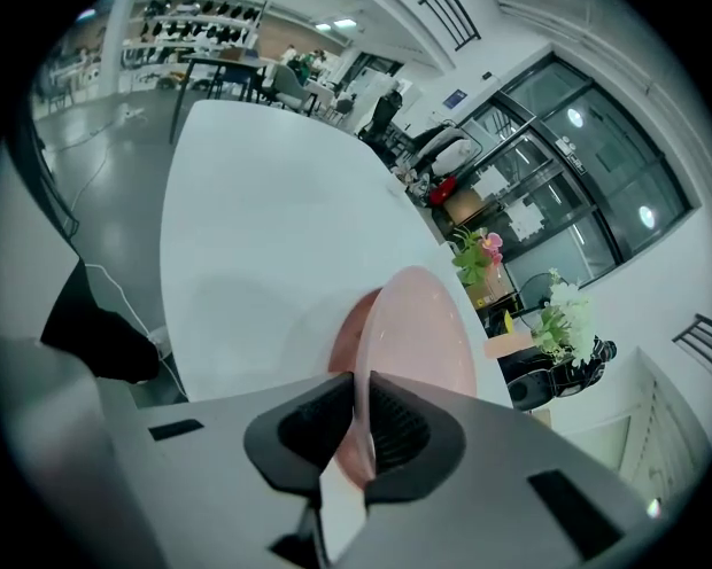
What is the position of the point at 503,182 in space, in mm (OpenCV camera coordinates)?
(2636, -1857, 2301)

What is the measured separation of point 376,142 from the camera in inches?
83.65

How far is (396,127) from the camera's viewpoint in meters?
3.083

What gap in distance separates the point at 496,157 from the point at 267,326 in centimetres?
417.6

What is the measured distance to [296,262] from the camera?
21.5cm

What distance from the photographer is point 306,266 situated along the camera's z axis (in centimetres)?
21.9

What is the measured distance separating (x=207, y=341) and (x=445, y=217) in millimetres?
4032

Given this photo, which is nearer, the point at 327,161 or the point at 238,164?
the point at 238,164

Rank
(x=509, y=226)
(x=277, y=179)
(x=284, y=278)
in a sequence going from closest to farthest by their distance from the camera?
(x=284, y=278) → (x=277, y=179) → (x=509, y=226)

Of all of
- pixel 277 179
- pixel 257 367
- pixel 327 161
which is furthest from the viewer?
pixel 327 161

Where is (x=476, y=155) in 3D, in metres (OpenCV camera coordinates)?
(2.153, -2.369, 2.357)

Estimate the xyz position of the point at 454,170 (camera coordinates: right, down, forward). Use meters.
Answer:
(1.879, -2.228, 2.758)

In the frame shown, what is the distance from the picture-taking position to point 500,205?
8.010ft

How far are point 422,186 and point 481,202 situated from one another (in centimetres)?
119.0

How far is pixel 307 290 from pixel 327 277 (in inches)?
1.45

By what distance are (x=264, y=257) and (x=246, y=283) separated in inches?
1.57

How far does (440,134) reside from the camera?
2430 mm

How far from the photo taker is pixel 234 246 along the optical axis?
0.178 m

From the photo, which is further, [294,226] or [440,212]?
[440,212]

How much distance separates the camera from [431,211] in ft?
11.519

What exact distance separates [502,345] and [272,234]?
1.953 feet

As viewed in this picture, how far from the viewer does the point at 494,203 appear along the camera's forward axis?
250.8 centimetres
